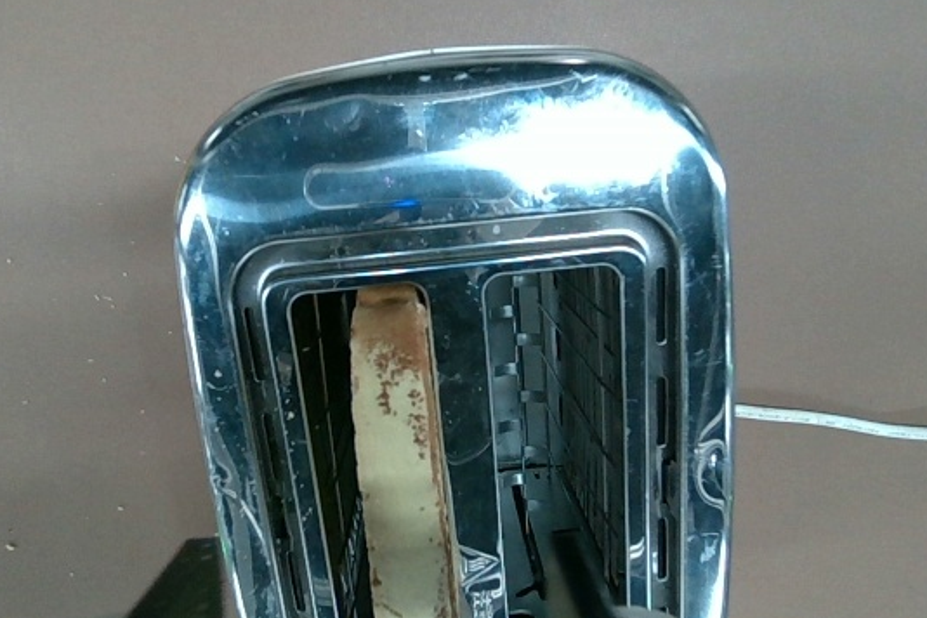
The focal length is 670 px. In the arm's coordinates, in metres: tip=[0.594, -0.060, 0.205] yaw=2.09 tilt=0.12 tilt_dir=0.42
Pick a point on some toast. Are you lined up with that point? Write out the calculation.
Toast: pixel (398, 485)
Going straight down, the gripper lands at: (385, 536)
Error right in the image ≈ 0.003 m
Error up in the image ≈ 0.014 m
Image right, in the arm's axes = (cos(yaw), sin(yaw)) = (cos(2.09), sin(2.09)) = (-0.496, 0.868)
Image up, in the arm's axes = (-sin(yaw), cos(yaw)) = (-0.868, -0.496)
Move = error right · image right + error up · image up = 0.003 · (-0.496, 0.868) + 0.014 · (-0.868, -0.496) = (-0.014, -0.004) m
Target = tip + move = (0.594, -0.060) + (-0.014, -0.004) = (0.580, -0.064) m
Distance to move = √((-0.014)² + (-0.004)²) = 0.015 m
Lined up (within 0.02 m)? 0.015 < 0.02, so yes
